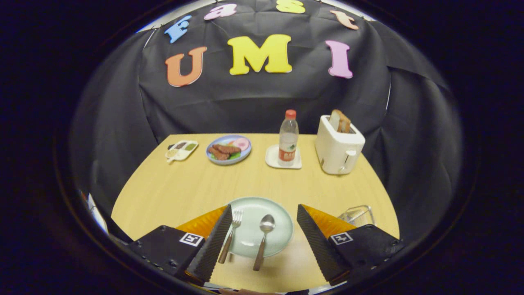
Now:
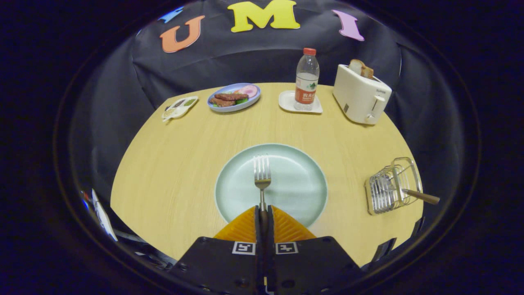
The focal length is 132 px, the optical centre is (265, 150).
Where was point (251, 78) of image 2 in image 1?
[245, 125]
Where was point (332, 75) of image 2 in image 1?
[316, 123]
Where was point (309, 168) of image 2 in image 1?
[283, 218]
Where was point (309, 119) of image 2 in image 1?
[289, 174]
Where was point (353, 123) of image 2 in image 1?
[327, 174]
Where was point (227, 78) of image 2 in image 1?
[224, 124]
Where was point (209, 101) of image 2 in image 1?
[208, 151]
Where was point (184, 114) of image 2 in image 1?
[185, 158]
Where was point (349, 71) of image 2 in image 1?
[327, 126]
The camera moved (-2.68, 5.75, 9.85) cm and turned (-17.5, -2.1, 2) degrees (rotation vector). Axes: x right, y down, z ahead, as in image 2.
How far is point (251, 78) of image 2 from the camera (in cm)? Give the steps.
Match in image 1: (245, 125)
Lens distortion: too large to triangulate
Depth ~ 61.8 cm
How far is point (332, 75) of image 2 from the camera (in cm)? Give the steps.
Match in image 1: (316, 123)
Lens distortion: too large to triangulate
Depth ~ 54.9 cm
